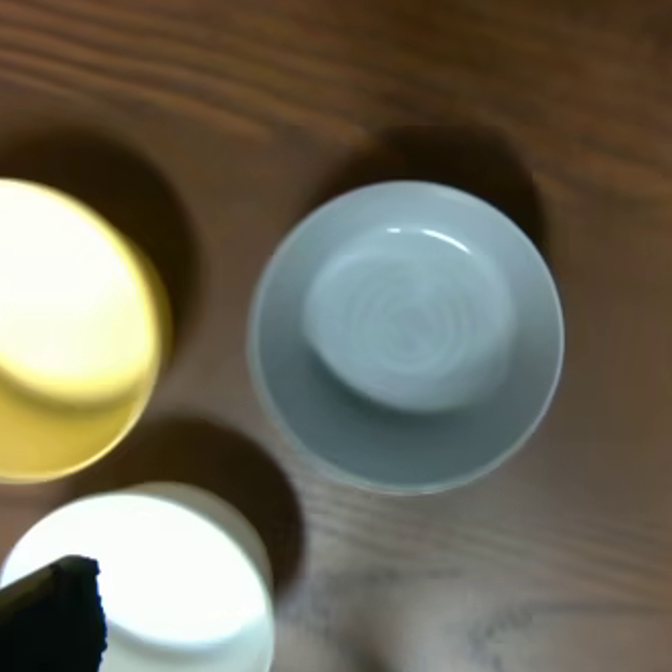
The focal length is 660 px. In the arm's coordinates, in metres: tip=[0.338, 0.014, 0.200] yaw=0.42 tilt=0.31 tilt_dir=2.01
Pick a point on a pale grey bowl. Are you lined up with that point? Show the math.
Pale grey bowl: pixel (399, 448)
Spot straight below the gripper: (407, 369)
Gap right in the image ≈ -0.003 m
Gap up in the image ≈ -0.031 m
Image right, in the arm's axes = (cos(yaw), sin(yaw)) = (cos(0.42), sin(0.42)) = (0.913, 0.408)
Image up, in the arm's axes = (-sin(yaw), cos(yaw)) = (-0.408, 0.913)
Move = gap right * image right + gap up * image up = -0.003 * (0.913, 0.408) + (-0.031) * (-0.408, 0.913) = (0.010, -0.030) m
New position = tip + move = (0.338, 0.014) + (0.010, -0.030) = (0.348, -0.016) m
Length of the move = sqrt(0.010^2 + (-0.030)^2) = 0.032 m
Lined up (within 0.02 m)? 0.032 >= 0.02, so no
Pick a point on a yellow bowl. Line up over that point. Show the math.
Yellow bowl: pixel (9, 316)
Spot straight below the gripper: (407, 369)
Gap right in the image ≈ -0.184 m
Gap up in the image ≈ 0.023 m
Image right, in the arm's axes = (cos(yaw), sin(yaw)) = (cos(0.42), sin(0.42)) = (0.913, 0.408)
Image up, in the arm's axes = (-sin(yaw), cos(yaw)) = (-0.408, 0.913)
Move = gap right * image right + gap up * image up = -0.184 * (0.913, 0.408) + 0.023 * (-0.408, 0.913) = (-0.177, -0.054) m
New position = tip + move = (0.338, 0.014) + (-0.177, -0.054) = (0.161, -0.040) m
Length of the move = sqrt((-0.177)^2 + (-0.054)^2) = 0.185 m
Lined up before moving (within 0.02 m)? 0.185 >= 0.02, so no
